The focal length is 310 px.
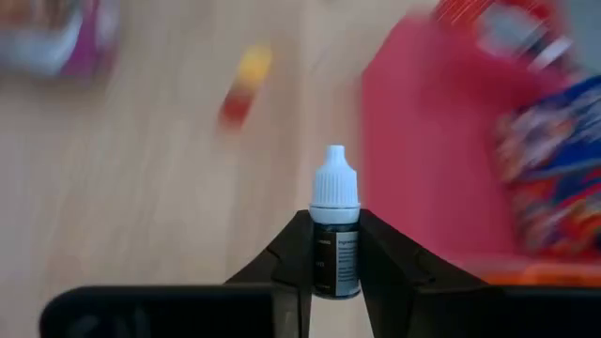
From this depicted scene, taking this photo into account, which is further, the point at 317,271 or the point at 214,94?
the point at 214,94

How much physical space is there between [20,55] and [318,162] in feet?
0.611

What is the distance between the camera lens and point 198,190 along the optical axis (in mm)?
199

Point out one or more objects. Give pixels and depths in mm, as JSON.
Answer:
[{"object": "small white-capped bottle", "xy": [336, 234], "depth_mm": 90}]

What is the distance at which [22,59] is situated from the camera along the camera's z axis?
15.2cm

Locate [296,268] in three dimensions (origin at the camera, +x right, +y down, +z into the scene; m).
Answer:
(-0.001, 0.021, 0.064)

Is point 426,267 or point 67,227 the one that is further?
point 67,227

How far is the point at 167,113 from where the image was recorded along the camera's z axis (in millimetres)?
205

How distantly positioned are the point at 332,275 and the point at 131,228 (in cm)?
14.0

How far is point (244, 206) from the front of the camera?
0.209m

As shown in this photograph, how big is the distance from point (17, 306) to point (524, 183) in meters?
0.402

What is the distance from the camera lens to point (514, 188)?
12.45 inches

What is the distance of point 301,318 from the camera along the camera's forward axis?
0.065 meters

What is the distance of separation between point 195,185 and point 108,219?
5.2cm

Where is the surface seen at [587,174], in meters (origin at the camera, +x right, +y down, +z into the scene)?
(0.246, 0.003, 0.259)

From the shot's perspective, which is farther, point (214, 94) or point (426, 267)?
point (214, 94)

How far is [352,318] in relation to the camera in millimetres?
218

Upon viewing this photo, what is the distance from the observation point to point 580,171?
0.262 metres
